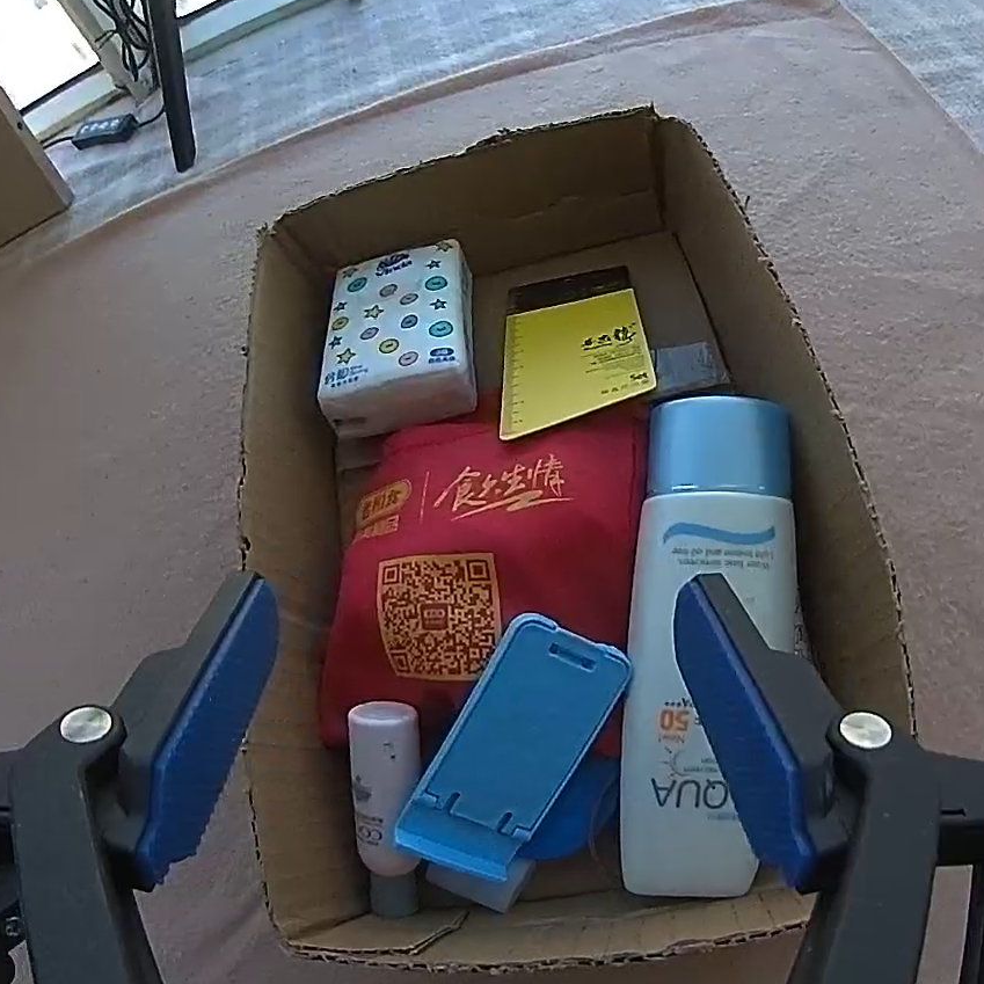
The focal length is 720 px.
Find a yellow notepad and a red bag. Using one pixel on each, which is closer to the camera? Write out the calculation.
Yellow notepad: pixel (575, 359), depth ≈ 23.4 cm
Red bag: pixel (472, 532), depth ≈ 19.6 cm
Compare the depths: 19.6 < 23.4
Closer to the camera: red bag
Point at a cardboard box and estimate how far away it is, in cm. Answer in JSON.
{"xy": [542, 197], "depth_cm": 27.5}
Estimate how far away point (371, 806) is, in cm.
17.8
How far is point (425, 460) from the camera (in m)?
0.227
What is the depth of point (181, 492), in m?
0.297
